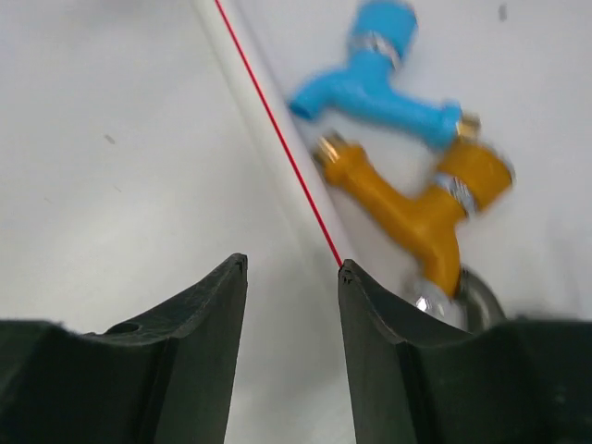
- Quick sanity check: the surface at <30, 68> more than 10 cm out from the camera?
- Yes.
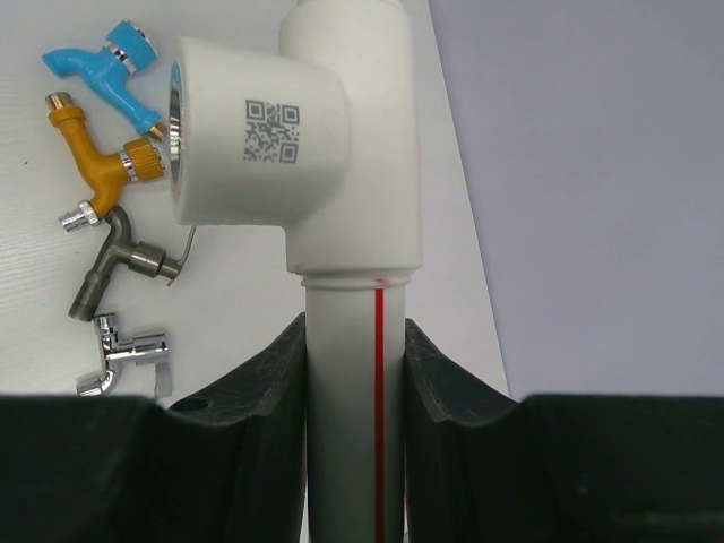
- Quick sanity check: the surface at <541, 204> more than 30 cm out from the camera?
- Yes.
